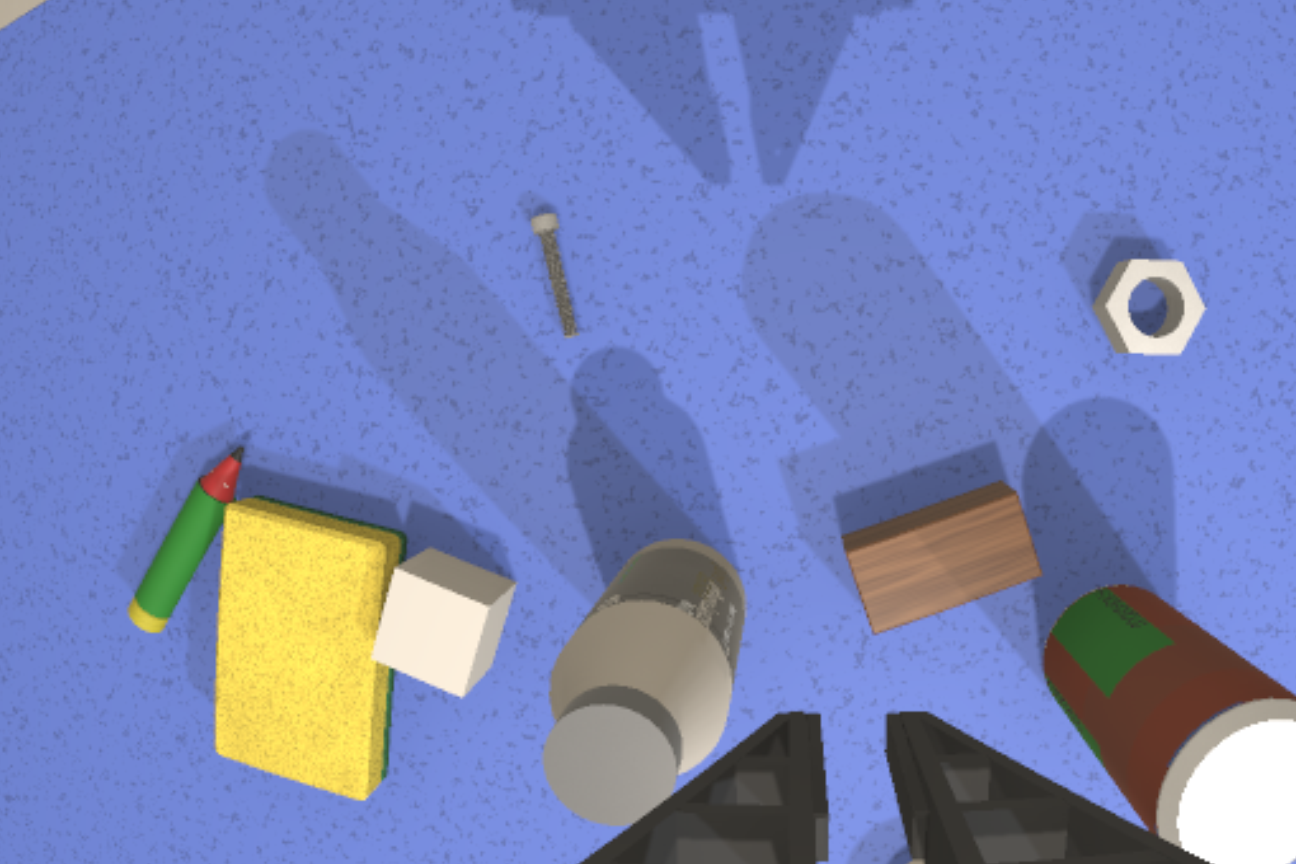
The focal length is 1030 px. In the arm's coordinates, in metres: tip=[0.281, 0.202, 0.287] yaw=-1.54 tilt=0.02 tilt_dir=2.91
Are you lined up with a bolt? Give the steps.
Bolt: pixel (555, 270)
Going straight down, the gripper lands at: (820, 508)
Gap right in the image ~ -0.092 m
Gap up in the image ~ 0.082 m
Image right, in the arm's axes = (cos(yaw), sin(yaw)) = (cos(-1.54), sin(-1.54)) = (0.031, -1.000)
Image up, in the arm's axes = (-sin(yaw), cos(yaw)) = (1.000, 0.031)
Move = gap right * image right + gap up * image up = -0.092 * (0.031, -1.000) + 0.082 * (1.000, 0.031) = (0.079, 0.095) m
Goal = tip + move = (0.281, 0.202) + (0.079, 0.095) = (0.360, 0.297) m
Length of the move = sqrt(0.079**2 + 0.095**2) = 0.124 m
Lined up (within 0.02 m)? 0.124 >= 0.02, so no
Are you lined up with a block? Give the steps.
Block: pixel (941, 555)
Going straight down, the gripper lands at: (820, 508)
Gap right in the image ~ 0.039 m
Gap up in the image ~ -0.010 m
Image right, in the arm's axes = (cos(yaw), sin(yaw)) = (cos(-1.54), sin(-1.54)) = (0.031, -1.000)
Image up, in the arm's axes = (-sin(yaw), cos(yaw)) = (1.000, 0.031)
Move = gap right * image right + gap up * image up = 0.039 * (0.031, -1.000) + (-0.010) * (1.000, 0.031) = (-0.009, -0.039) m
Goal = tip + move = (0.281, 0.202) + (-0.009, -0.039) = (0.272, 0.163) m
Length of the move = sqrt((-0.009)**2 + (-0.039)**2) = 0.040 m
Lined up (within 0.02 m)? 0.040 >= 0.02, so no
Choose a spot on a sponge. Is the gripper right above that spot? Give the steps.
Sponge: pixel (303, 644)
Going straight down, the gripper lands at: (820, 508)
Gap right in the image ~ -0.185 m
Gap up in the image ~ -0.052 m
Image right, in the arm's axes = (cos(yaw), sin(yaw)) = (cos(-1.54), sin(-1.54)) = (0.031, -1.000)
Image up, in the arm's axes = (-sin(yaw), cos(yaw)) = (1.000, 0.031)
Move = gap right * image right + gap up * image up = -0.185 * (0.031, -1.000) + (-0.052) * (1.000, 0.031) = (-0.058, 0.183) m
Goal = tip + move = (0.281, 0.202) + (-0.058, 0.183) = (0.223, 0.385) m
Length of the move = sqrt((-0.058)**2 + 0.183**2) = 0.192 m
Lined up (within 0.02 m)? 0.192 >= 0.02, so no
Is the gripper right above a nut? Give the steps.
Nut: pixel (1175, 296)
Going straight down, the gripper lands at: (820, 508)
Gap right in the image ~ 0.123 m
Gap up in the image ~ 0.074 m
Image right, in the arm's axes = (cos(yaw), sin(yaw)) = (cos(-1.54), sin(-1.54)) = (0.031, -1.000)
Image up, in the arm's axes = (-sin(yaw), cos(yaw)) = (1.000, 0.031)
Move = gap right * image right + gap up * image up = 0.123 * (0.031, -1.000) + 0.074 * (1.000, 0.031) = (0.078, -0.121) m
Goal = tip + move = (0.281, 0.202) + (0.078, -0.121) = (0.359, 0.081) m
Length of the move = sqrt(0.078**2 + (-0.121)**2) = 0.144 m
Lined up (within 0.02 m)? 0.144 >= 0.02, so no
